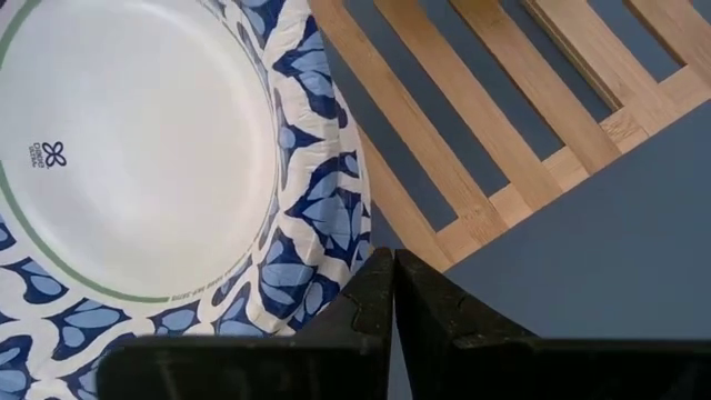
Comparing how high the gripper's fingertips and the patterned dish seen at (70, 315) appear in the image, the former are higher.
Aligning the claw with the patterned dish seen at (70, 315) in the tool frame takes 11.6 cm left and 2.8 cm down.
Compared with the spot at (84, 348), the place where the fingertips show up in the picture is higher.
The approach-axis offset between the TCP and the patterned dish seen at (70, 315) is 0.9 cm.
